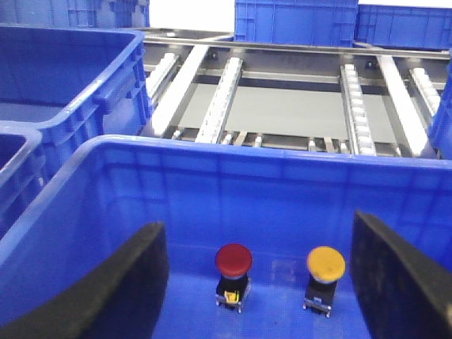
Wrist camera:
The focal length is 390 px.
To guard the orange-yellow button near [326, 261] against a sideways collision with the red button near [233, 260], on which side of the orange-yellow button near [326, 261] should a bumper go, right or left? left
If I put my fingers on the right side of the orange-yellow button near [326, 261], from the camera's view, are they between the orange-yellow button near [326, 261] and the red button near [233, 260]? no
